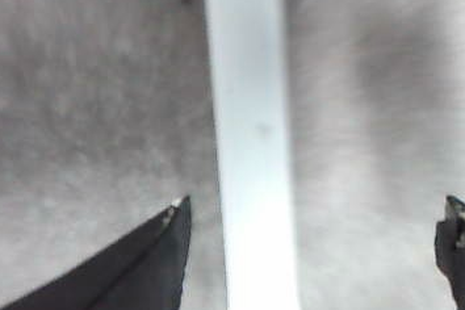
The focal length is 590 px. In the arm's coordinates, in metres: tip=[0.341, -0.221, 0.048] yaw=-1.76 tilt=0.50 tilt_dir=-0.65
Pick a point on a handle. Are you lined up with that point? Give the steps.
Handle: at (248, 112)
Going straight down, the gripper lands at: (294, 207)
Error right in the picture ≈ -0.013 m
Error up in the picture ≈ 0.025 m
Picture right, in the arm's axes = (cos(yaw), sin(yaw)) = (cos(-1.76), sin(-1.76)) = (-0.188, -0.982)
Picture up, in the arm's axes = (-sin(yaw), cos(yaw)) = (0.982, -0.188)
Move = error right · picture right + error up · picture up = -0.013 · (-0.188, -0.982) + 0.025 · (0.982, -0.188) = (0.027, 0.008) m
New position = tip + move = (0.341, -0.221) + (0.027, 0.008) = (0.368, -0.213) m
Distance to move = √(0.027² + 0.008²) = 0.028 m
Lined up (within 0.02 m)? 0.028 ≥ 0.02, so no
